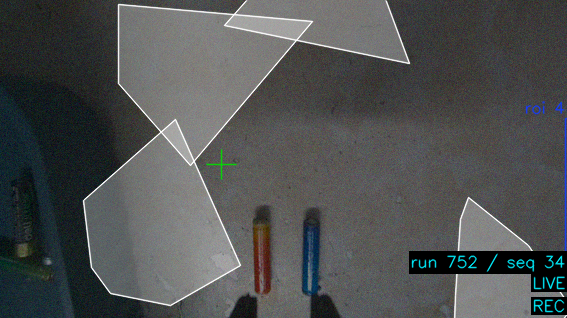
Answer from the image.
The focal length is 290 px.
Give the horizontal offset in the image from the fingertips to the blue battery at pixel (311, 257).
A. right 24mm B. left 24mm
A.
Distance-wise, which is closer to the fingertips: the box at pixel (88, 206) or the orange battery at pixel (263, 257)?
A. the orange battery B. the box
A.
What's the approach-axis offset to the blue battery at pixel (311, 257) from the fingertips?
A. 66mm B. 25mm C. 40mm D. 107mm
A.
